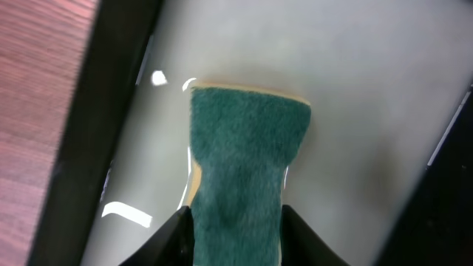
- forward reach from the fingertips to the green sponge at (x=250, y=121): 0.03 m.
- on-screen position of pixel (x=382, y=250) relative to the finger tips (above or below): Below.
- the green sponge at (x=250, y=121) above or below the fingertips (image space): Above.
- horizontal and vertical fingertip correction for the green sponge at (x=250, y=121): Right by 0.01 m / up by 0.03 m.
